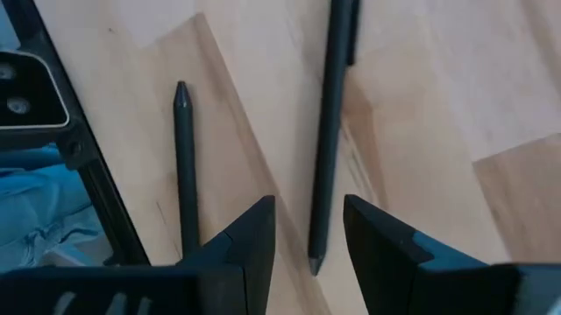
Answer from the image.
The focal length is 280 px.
(1) Tell me the distance from the camera to the black pen at (326, 148). (Unit: centimeters) Tell me briefly.
Solution: 13.0 cm from the camera.
(2) Is the gripper's aim off the black pen at (326, 148) by no more than 3.9 cm?
Solution: yes
